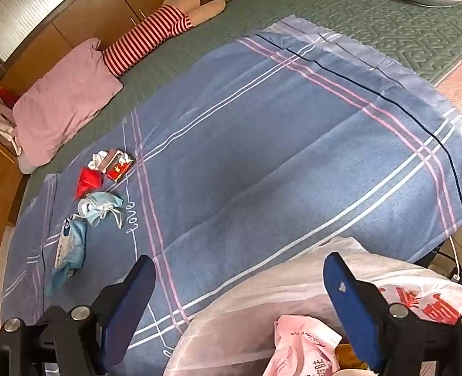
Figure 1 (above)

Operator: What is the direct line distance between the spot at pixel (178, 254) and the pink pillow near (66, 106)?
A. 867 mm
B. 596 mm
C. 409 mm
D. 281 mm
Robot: A. 867 mm
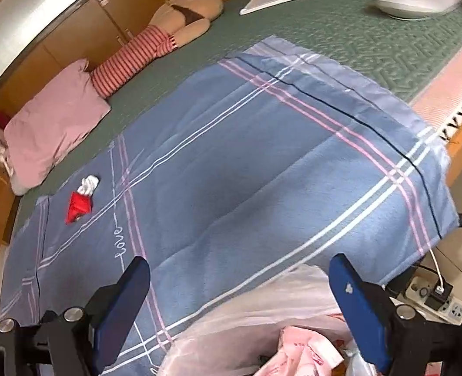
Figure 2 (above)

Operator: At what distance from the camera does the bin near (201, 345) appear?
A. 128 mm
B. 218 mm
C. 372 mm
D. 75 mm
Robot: B. 218 mm
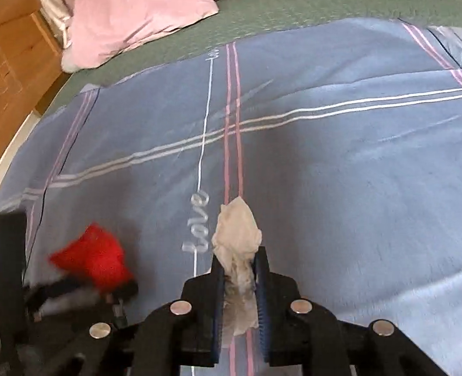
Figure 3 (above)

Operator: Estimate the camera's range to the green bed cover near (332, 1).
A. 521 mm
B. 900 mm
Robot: A. 521 mm
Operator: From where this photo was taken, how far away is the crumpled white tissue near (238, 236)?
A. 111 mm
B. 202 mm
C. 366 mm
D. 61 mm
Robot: A. 111 mm
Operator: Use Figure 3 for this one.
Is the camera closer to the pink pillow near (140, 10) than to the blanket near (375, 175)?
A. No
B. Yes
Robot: A. No
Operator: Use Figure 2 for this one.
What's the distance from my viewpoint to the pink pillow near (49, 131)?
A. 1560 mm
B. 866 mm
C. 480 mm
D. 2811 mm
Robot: B. 866 mm
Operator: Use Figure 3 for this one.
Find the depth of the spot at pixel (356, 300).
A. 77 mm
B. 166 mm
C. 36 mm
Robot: B. 166 mm
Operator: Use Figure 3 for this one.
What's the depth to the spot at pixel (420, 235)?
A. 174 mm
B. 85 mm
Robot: A. 174 mm
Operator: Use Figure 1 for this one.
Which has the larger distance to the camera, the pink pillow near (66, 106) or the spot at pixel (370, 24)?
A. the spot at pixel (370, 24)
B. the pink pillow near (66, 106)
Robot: B. the pink pillow near (66, 106)
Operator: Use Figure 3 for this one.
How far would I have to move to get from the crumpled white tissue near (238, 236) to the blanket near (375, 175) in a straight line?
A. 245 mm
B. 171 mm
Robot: B. 171 mm
